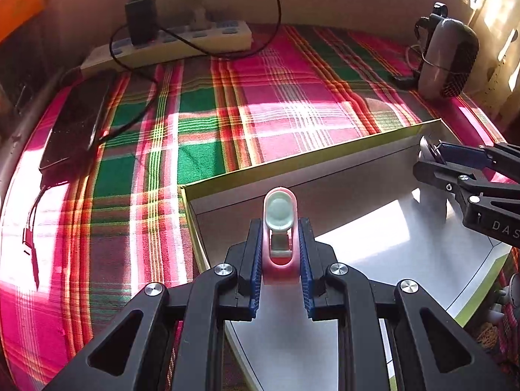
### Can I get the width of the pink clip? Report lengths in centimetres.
1.7cm

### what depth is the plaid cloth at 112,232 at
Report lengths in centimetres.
12.5cm

